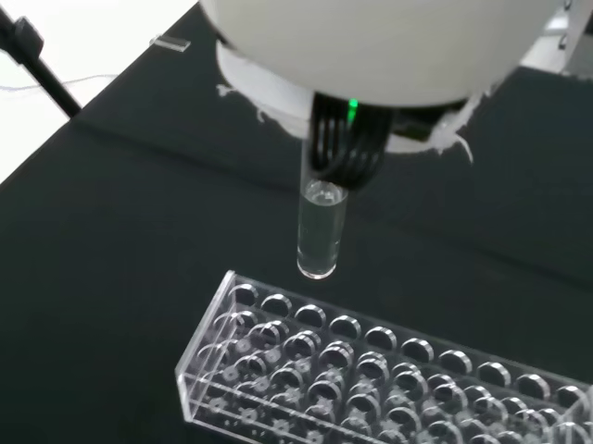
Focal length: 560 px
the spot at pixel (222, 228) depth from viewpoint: 508 mm
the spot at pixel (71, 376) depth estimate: 405 mm
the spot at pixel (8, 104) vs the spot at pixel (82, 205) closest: the spot at pixel (82, 205)
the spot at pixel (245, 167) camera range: 562 mm
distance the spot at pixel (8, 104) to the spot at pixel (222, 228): 1337 mm
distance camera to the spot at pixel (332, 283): 475 mm
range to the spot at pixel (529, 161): 598 mm
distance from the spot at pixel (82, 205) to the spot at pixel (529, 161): 447 mm
